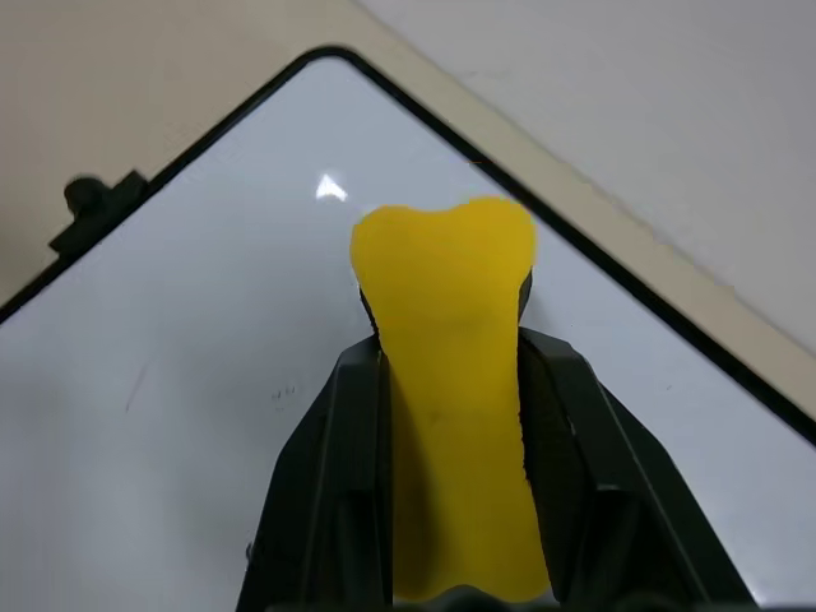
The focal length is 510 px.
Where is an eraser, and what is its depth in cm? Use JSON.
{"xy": [449, 384], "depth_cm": 8.3}
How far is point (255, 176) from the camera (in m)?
0.13
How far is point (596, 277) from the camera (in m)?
0.12
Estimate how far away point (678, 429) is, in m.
0.10
